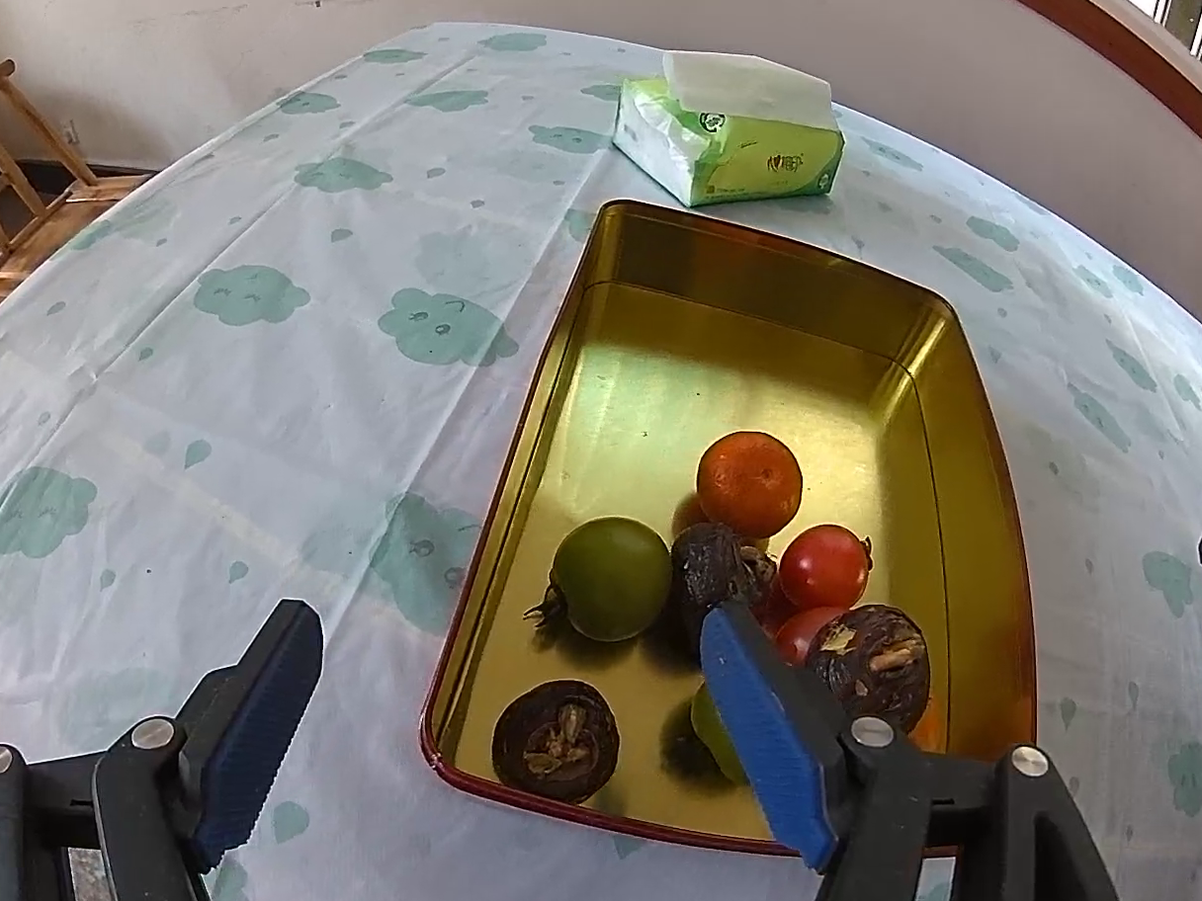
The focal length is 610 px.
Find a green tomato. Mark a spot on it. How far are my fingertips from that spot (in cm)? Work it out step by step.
Where the fingertips would meet: at (509, 607), depth ~ 13.1 cm
Green tomato: at (611, 572), depth ~ 16.8 cm
Forward = object depth - fingertip depth = 16.8 - 13.1 = 3.7 cm
Right of the fingertips ~ 2.8 cm
Down from the fingertips ~ 0.0 cm
Straight-line distance = sqrt(forward**2 + right**2 + down**2) = sqrt(3.7**2 + 2.8**2 + 0.0**2) = 4.6 cm
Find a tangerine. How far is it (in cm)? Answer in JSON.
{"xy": [748, 474], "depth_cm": 19.1}
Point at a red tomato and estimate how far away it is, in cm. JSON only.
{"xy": [824, 563], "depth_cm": 17.6}
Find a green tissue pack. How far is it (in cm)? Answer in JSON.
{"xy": [726, 126], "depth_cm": 30.8}
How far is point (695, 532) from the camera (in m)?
0.175
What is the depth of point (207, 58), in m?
1.008
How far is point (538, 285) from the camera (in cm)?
28.8
